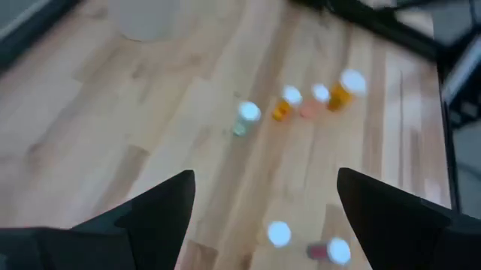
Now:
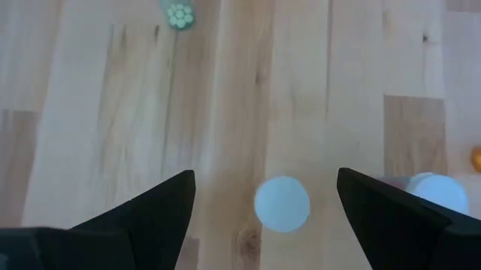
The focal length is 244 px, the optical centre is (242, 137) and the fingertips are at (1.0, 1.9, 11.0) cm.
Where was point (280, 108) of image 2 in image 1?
[279, 193]
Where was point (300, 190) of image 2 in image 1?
[288, 230]
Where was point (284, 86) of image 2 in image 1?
[282, 183]
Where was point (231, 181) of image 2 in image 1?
[244, 225]
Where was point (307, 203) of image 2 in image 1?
[290, 236]
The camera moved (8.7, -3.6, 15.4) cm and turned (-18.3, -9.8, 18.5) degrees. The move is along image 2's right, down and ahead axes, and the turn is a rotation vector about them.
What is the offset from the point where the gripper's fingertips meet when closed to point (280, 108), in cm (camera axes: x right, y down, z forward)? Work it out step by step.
In image 1: (279, 193)
Lens distortion: small
With the camera's turn undone = (279, 193) rotated by (18.3, 9.8, -18.5) degrees = (326, 94)
Parallax in x = 326 - 280 = 46 px
Pixels from centre = 326 - 242 = 84 px
Depth = (focal length * move right - pixels from centre * move ahead) / parallax = (244 * 8.7 - 84 * 15.4) / 46 = (2122.8 - 1293.6) / 46 = 829.2 / 46 = 18.0 cm
Right of the camera = (x - centre x) * depth / focal length = (280 - 242) * 18.0 / 244 = 2.8 cm
Down from the camera = (y - centre y) * depth / focal length = (108 - 137) * 18.0 / 244 = -2.1 cm
Offset = (right, down, depth) - fingertips = (2.8, -2.1, 18.0) - (1.0, 1.9, 11.0) = (1.8, -4.0, 7.0) cm
Would the fingertips close on that exact spot? no
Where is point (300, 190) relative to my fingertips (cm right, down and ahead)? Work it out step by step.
In image 1: (288, 230)
Lens distortion: small
With the camera's turn undone = (288, 230) rotated by (18.3, 9.8, -18.5) degrees = (344, 126)
Parallax in y = 126 - 190 = -64 px
Pixels from centre = 126 - 137 = -11 px
Depth = (focal length * move down - pixels from centre * move ahead) / parallax = (244 * (-3.6) - (-11) * 15.4) / (-64) = (-878.4 - (-169.4)) / (-64) = -709 / (-64) = 11.1 cm
Right of the camera = (x - centre x) * depth / focal length = (300 - 242) * 11.1 / 244 = 2.6 cm
Down from the camera = (y - centre y) * depth / focal length = (190 - 137) * 11.1 / 244 = 2.4 cm
Offset = (right, down, depth) - fingertips = (2.6, 2.4, 11.1) - (1.0, 1.9, 11.0) = (1.6, 0.5, 0.1) cm
Would the fingertips close on that exact spot? yes
